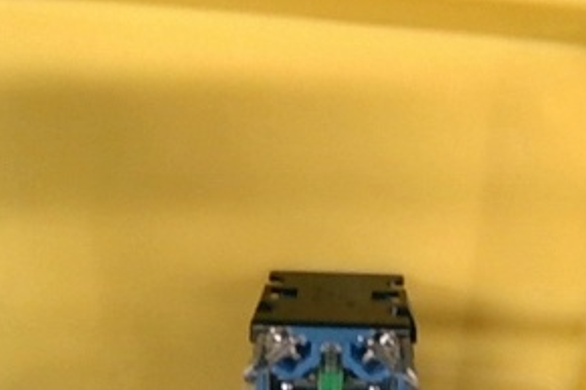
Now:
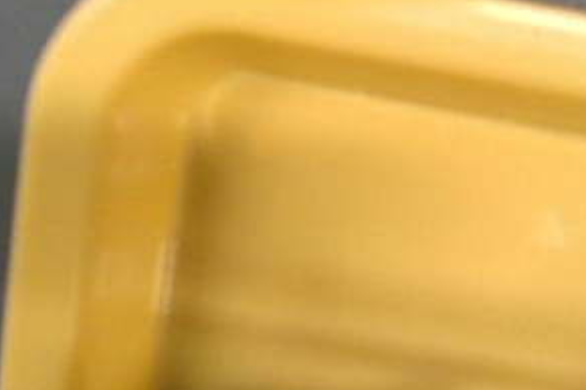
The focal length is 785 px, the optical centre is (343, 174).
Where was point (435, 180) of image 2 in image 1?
out of view
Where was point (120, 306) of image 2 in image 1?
out of view
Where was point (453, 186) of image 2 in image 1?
out of view
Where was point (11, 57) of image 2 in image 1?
out of view
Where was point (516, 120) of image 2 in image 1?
out of view
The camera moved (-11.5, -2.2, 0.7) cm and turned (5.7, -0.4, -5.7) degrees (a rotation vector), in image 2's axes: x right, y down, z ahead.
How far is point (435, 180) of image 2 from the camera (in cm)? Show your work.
Match in image 1: out of view, so can't triangulate
Estimated depth ≈ 17.3 cm
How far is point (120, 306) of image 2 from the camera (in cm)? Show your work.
Match in image 1: out of view, so can't triangulate
Estimated depth ≈ 16.5 cm
